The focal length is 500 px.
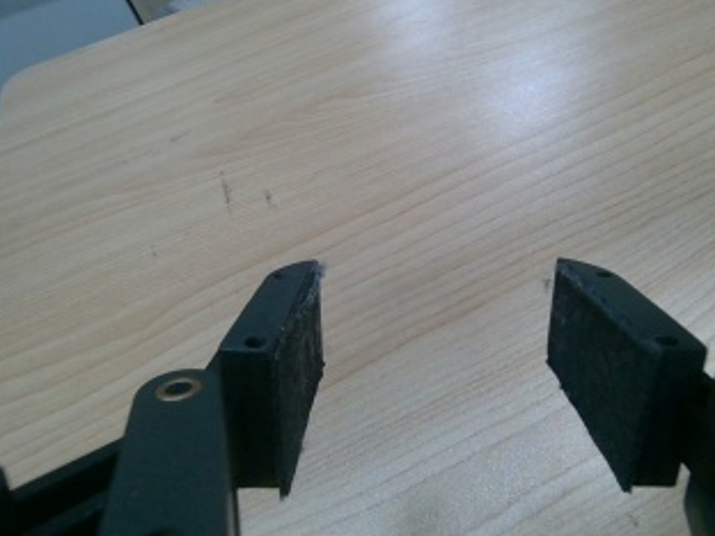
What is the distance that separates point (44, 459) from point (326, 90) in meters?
0.24

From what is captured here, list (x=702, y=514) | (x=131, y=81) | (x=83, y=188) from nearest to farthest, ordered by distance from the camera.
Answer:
(x=702, y=514), (x=83, y=188), (x=131, y=81)

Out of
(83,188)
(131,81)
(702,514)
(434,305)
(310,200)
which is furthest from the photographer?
(131,81)

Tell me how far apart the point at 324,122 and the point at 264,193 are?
6.3 centimetres

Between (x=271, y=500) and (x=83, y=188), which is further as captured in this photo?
(x=83, y=188)

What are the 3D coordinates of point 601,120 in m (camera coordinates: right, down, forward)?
(0.124, -0.075, 0.244)

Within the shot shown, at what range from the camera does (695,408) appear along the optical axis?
2.68 inches

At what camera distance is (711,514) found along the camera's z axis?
0.06 metres

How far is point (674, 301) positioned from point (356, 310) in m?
0.12

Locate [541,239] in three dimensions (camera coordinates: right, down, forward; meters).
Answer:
(0.078, -0.012, 0.207)

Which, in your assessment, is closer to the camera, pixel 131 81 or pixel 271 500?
pixel 271 500

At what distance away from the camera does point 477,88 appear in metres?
0.28

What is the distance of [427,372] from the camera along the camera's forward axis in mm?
181

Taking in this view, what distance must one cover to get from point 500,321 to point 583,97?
0.15 metres

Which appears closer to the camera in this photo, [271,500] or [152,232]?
[271,500]

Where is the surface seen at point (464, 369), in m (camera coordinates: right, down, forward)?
(0.039, 0.037, 0.178)

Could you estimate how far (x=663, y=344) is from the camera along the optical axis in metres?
0.07

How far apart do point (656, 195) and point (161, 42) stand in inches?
15.64

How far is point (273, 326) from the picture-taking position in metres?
0.08

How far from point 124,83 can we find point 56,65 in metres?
0.10

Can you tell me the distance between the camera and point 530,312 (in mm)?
186

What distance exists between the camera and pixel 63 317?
0.24m

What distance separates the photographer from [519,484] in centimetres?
15.0
